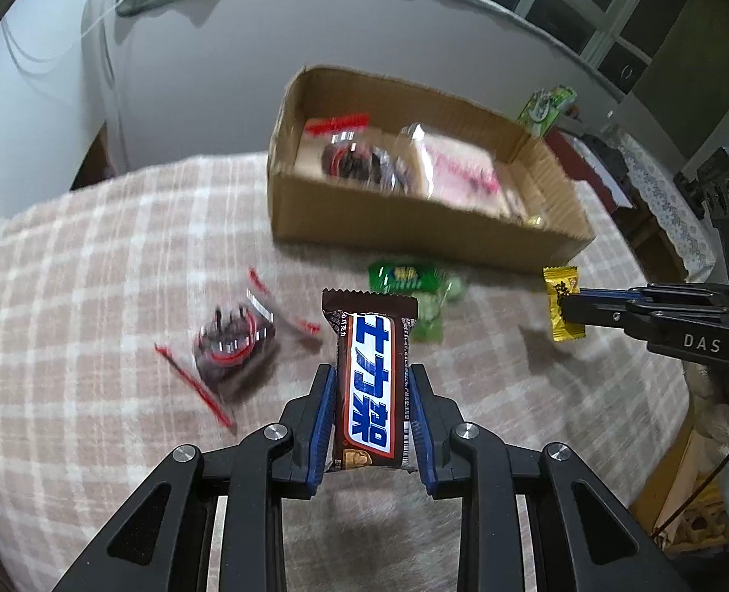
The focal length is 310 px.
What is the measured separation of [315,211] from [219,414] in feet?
0.411

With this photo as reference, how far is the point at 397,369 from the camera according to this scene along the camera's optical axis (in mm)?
112

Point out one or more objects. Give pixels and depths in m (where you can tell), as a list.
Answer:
- brown chocolate bar (372, 376): 0.109 m
- yellow packet (557, 315): 0.166 m
- green packet (403, 276): 0.201 m
- clear red-edged wrapper (234, 344)

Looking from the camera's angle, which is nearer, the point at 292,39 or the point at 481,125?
the point at 481,125

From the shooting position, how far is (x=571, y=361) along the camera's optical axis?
0.699ft

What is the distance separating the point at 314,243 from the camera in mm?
205

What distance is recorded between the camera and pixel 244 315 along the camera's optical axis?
5.52 inches

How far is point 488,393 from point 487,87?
80.3 centimetres

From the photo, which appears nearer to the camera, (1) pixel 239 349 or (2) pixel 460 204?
(1) pixel 239 349

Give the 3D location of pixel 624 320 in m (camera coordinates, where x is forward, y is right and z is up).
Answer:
(0.120, 0.138, -0.013)

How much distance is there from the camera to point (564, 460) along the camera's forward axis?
60mm

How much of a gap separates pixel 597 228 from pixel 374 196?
37.2cm

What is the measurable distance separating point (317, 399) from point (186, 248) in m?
0.149

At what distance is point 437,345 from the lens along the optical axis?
0.192 metres

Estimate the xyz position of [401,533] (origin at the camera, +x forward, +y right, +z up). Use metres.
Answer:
(0.129, 0.019, -0.129)

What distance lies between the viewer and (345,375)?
109mm

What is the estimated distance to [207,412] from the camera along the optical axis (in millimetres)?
140

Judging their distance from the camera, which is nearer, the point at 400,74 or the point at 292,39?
the point at 292,39
